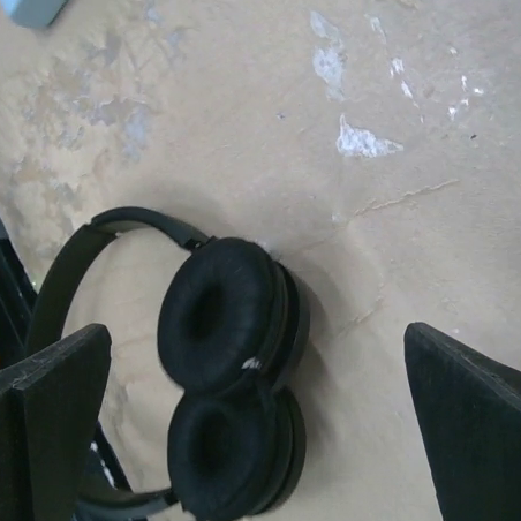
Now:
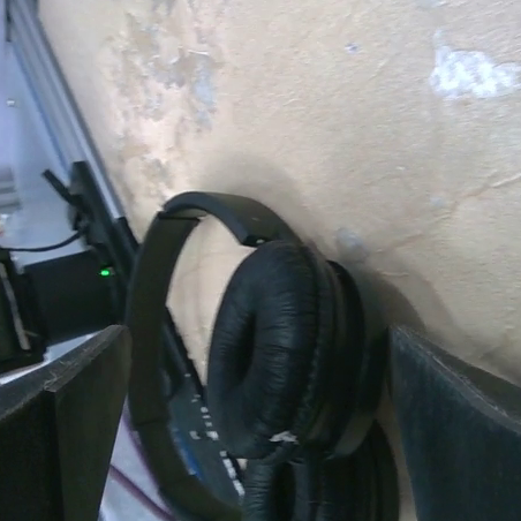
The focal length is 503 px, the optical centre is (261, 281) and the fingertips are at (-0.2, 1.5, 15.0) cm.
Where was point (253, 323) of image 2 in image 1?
[211, 298]
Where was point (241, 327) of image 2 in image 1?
[195, 304]
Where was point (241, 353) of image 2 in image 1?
[195, 321]
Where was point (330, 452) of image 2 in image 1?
[273, 384]
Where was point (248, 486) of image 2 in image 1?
[179, 442]
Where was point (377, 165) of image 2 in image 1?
[293, 194]
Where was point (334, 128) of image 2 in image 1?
[260, 168]
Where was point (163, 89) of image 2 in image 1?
[86, 124]
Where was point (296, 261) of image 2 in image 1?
[253, 249]
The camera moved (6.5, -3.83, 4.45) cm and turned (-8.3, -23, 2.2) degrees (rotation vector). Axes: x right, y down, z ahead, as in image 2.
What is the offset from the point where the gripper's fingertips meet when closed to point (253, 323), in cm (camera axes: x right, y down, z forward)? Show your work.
Same point in image 1: (211, 298)
Lens distortion: small
With the camera's turn undone = (211, 298) rotated by (8.3, 23, -2.2) degrees = (418, 221)
Parallax in x = 418 - 253 = 165 px
Pixels from centre = 418 - 261 = 157 px
Depth = (focal length * move right - pixels from centre * move ahead) / parallax = (503 * 6.5 - 157 * 4.45) / 165 = (3269.5 - 698.65) / 165 = 2570.85 / 165 = 15.6 cm
Right of the camera = (x - centre x) * depth / focal length = (253 - 261) * 15.6 / 503 = -0.2 cm
Down from the camera = (y - centre y) * depth / focal length = (323 - 281) * 15.6 / 503 = 1.3 cm
From the fingertips = (right, down, depth) - fingertips = (-0.2, 1.3, 15.6) - (-0.2, 1.5, 15.0) = (0.0, -0.2, 0.6) cm
Between the fingers? maybe
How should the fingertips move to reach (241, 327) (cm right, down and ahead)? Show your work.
Same point in image 1: (195, 304)
Lens distortion: small
With the camera's turn undone = (195, 304) rotated by (8.3, 23, -2.2) degrees = (401, 228)
Parallax in x = 401 - 241 = 160 px
Pixels from centre = 401 - 261 = 140 px
Depth = (focal length * move right - pixels from centre * move ahead) / parallax = (503 * 6.5 - 140 * 4.45) / 160 = (3269.5 - 623) / 160 = 2646.5 / 160 = 16.5 cm
Right of the camera = (x - centre x) * depth / focal length = (241 - 261) * 16.5 / 503 = -0.7 cm
Down from the camera = (y - centre y) * depth / focal length = (327 - 281) * 16.5 / 503 = 1.5 cm
From the fingertips = (right, down, depth) - fingertips = (-0.7, 1.5, 16.5) - (-0.2, 1.5, 15.0) = (-0.5, 0.0, 1.5) cm
Between the fingers? maybe
